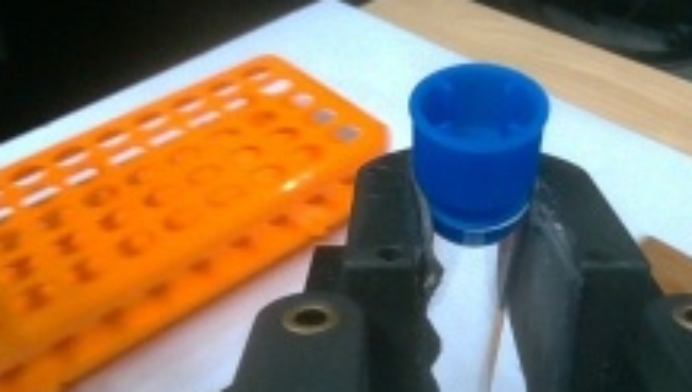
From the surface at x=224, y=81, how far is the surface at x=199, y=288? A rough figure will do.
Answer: approx. 0.14 m
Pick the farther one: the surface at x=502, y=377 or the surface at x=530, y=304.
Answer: the surface at x=502, y=377
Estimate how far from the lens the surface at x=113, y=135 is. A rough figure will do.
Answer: approx. 0.39 m
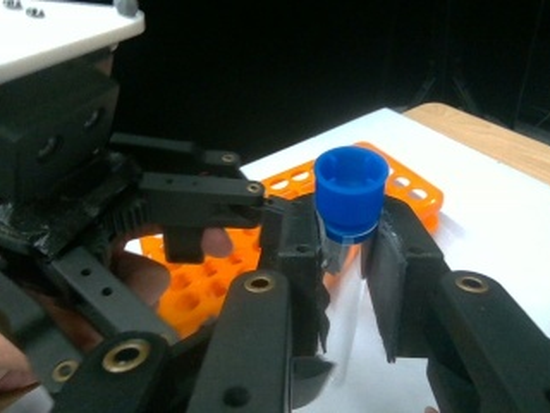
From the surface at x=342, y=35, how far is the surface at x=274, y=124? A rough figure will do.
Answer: approx. 0.39 m
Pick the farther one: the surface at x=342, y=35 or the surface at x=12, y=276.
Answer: the surface at x=342, y=35
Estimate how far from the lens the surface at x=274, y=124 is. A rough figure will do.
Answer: approx. 1.21 m
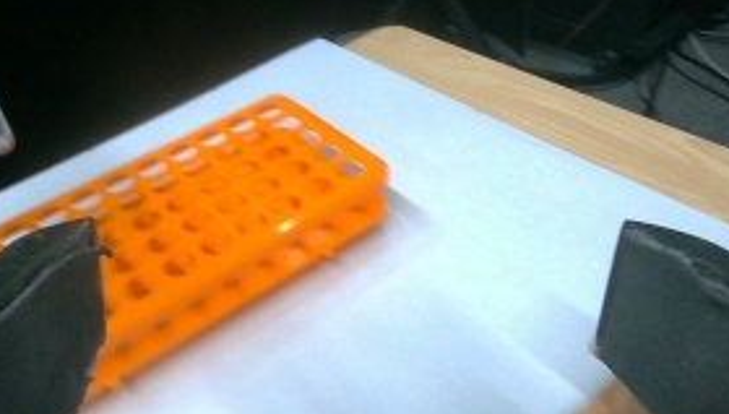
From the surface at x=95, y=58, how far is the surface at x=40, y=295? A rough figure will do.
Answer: approx. 1.07 m
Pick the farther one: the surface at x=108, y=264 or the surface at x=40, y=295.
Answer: the surface at x=108, y=264
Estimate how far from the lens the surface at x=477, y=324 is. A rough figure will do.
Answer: approx. 0.31 m
